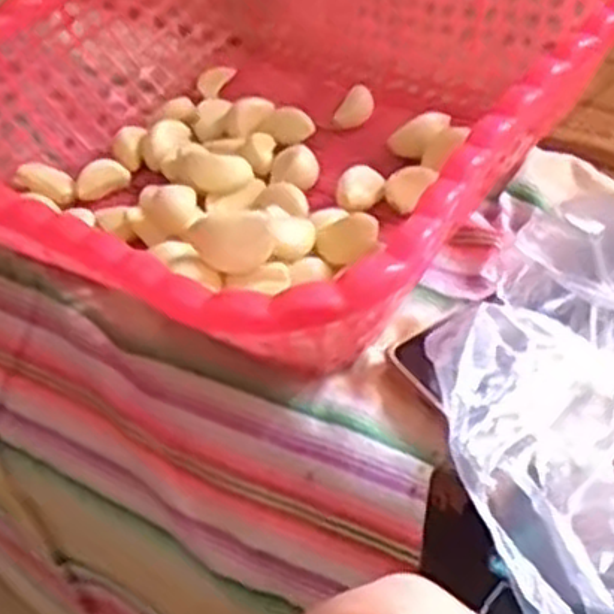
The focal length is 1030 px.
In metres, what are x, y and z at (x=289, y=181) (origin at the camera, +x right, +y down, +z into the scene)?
(-0.008, -0.063, 0.523)

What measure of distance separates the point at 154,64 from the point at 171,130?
0.188ft

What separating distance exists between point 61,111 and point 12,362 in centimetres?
14.1

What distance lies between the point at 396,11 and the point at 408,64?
1.20 inches

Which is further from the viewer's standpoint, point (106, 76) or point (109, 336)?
point (106, 76)

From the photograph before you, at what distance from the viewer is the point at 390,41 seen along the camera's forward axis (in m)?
0.58

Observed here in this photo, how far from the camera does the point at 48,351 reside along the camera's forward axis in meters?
0.49

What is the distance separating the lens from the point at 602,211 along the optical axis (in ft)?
1.15

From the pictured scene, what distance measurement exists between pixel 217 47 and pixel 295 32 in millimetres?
55

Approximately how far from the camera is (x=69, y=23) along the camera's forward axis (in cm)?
55.1

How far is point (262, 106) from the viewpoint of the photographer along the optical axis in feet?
1.83

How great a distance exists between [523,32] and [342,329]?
0.24m

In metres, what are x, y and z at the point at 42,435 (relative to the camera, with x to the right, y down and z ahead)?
(-0.125, 0.061, 0.498)

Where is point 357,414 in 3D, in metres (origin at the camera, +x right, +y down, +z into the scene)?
(0.021, 0.044, 0.416)

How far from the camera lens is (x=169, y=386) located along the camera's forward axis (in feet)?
1.49

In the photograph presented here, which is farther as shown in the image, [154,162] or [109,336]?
[154,162]

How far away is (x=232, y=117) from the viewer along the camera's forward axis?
0.56 m

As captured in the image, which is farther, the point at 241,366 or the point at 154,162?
the point at 154,162

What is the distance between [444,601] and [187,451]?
0.966 feet

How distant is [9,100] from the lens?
537 millimetres

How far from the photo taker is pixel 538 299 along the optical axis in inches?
14.02
